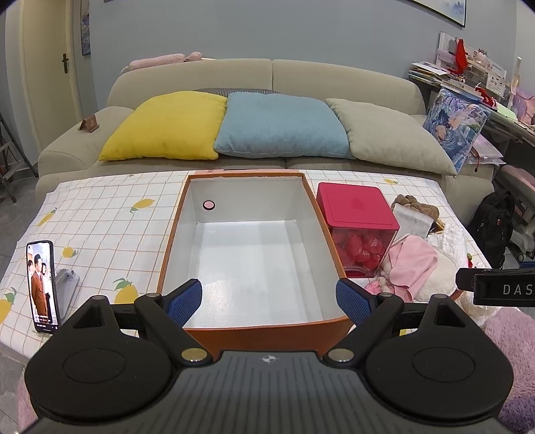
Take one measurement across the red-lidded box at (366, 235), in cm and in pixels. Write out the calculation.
Real size: about 15.3 cm
Endpoints: (346, 184), (379, 266)
Size in pixels = sqrt((379 - 346)^2 + (266 - 184)^2) = 88 px
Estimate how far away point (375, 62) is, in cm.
127.8
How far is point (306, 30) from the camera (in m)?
1.16
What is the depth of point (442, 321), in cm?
7.6
